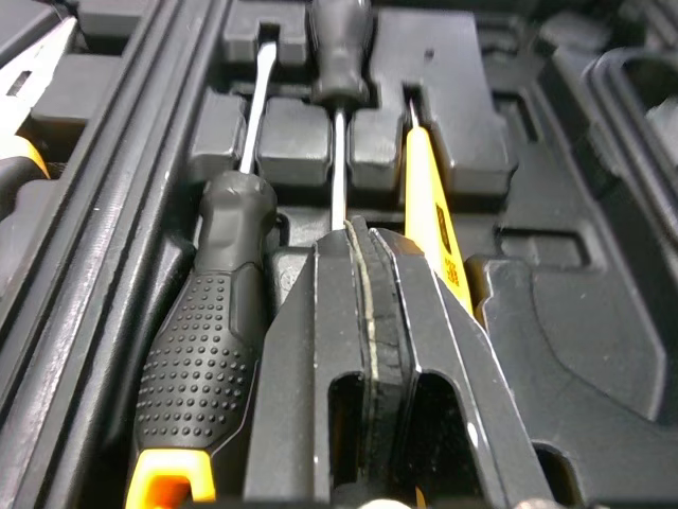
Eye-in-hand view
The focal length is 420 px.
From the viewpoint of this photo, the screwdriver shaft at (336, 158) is 13.4 centimeters away.
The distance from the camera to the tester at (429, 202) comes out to 11.2 centimeters.
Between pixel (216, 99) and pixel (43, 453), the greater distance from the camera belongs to pixel (216, 99).
